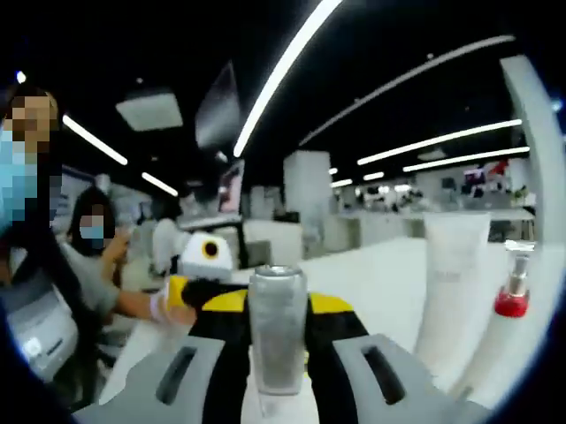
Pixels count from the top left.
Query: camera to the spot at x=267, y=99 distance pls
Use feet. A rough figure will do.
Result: Approximately 8 feet
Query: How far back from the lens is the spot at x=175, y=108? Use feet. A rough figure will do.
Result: Approximately 7 feet
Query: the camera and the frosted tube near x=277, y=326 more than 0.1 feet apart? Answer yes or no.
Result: Yes
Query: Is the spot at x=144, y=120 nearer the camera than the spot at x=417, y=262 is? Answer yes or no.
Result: No
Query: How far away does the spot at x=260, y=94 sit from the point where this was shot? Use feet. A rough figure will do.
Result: Approximately 8 feet
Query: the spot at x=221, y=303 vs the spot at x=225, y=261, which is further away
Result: The spot at x=225, y=261
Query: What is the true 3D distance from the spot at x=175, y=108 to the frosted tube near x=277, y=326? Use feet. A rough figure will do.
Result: Approximately 10 feet
